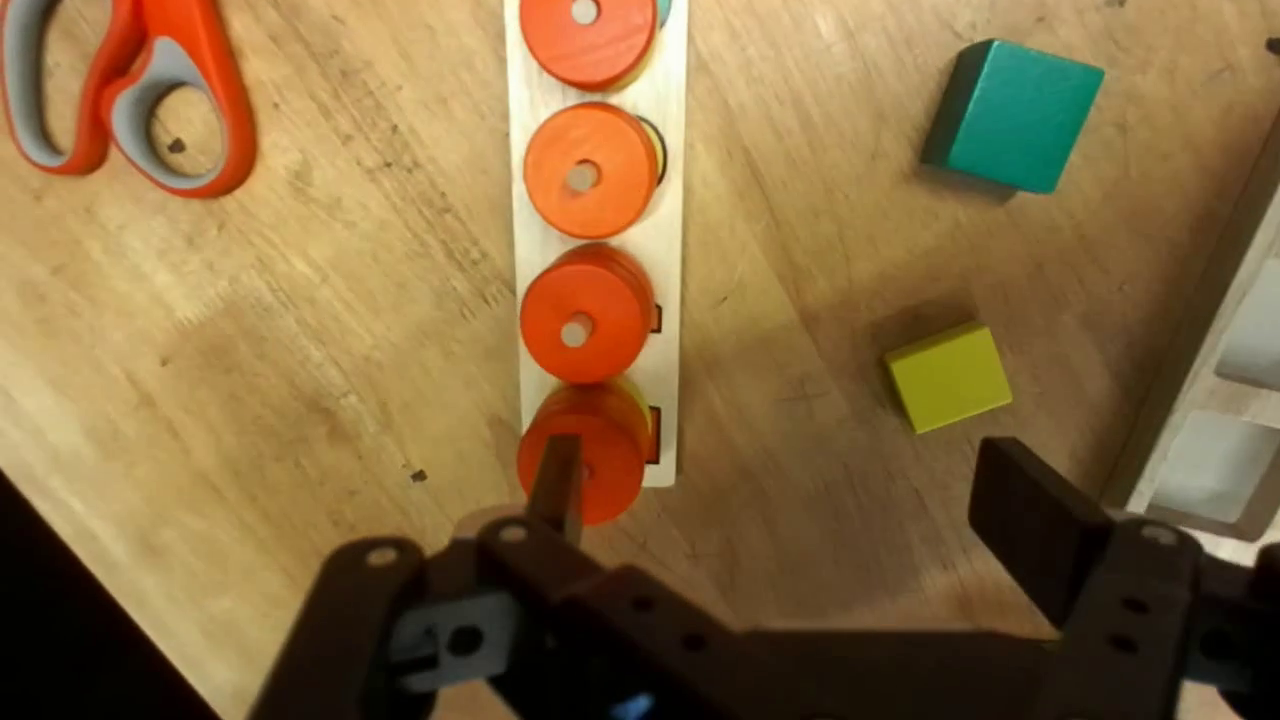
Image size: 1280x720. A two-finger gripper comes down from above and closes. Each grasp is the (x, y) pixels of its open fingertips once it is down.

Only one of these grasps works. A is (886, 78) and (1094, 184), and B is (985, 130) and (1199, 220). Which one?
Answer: A

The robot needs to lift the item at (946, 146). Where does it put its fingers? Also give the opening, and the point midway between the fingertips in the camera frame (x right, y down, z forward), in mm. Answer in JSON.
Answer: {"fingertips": [[906, 92], [1087, 146]], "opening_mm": 55, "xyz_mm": [102, -70, 212]}

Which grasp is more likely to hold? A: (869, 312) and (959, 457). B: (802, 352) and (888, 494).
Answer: A

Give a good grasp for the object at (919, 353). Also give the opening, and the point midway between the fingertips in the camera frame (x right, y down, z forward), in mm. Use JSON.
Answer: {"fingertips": [[861, 403], [1027, 342]], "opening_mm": 55, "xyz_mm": [98, 3, 240]}

